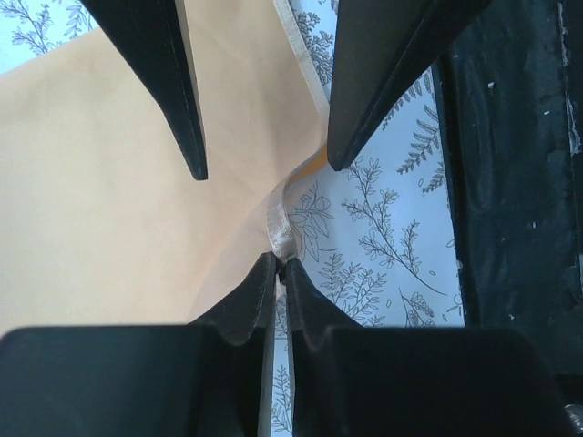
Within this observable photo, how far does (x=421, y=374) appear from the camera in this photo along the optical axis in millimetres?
31

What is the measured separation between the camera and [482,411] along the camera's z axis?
0.095 feet

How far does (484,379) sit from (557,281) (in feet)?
0.80

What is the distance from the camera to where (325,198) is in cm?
22.9

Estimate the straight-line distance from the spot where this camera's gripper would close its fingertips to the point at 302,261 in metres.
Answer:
0.09

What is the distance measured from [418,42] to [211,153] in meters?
0.17

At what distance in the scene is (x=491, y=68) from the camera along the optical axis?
21.4 cm

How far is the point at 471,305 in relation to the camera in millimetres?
227

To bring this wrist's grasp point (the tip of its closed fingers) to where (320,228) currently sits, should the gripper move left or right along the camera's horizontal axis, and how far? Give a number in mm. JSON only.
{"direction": "right", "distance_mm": 25}

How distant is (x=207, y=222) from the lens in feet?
0.78

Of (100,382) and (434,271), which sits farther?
(434,271)

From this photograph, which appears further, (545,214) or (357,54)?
(545,214)

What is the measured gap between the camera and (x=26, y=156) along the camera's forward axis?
247 millimetres

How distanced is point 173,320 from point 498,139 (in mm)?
241

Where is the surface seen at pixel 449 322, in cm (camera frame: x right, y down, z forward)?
(10.7, 6.5, 22.9)

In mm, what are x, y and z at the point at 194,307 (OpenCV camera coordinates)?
(-61, 58, 244)

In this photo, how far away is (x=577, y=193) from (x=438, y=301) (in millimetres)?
105

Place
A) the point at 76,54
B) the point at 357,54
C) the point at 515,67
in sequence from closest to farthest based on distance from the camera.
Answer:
the point at 357,54, the point at 515,67, the point at 76,54

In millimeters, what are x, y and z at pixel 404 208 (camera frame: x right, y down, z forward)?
(76, -8, 225)

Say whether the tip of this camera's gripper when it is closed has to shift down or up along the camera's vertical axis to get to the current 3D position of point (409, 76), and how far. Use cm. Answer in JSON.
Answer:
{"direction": "up", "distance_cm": 5.6}

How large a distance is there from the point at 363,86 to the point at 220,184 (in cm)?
14.6

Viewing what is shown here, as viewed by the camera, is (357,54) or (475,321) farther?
(475,321)

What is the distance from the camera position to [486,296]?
0.23 metres

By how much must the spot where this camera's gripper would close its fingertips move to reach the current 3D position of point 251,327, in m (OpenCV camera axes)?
(-0.006, 0.005, -0.072)

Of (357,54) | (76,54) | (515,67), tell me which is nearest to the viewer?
(357,54)

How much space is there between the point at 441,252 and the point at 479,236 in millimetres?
26

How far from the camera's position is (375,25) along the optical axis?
3.71 inches
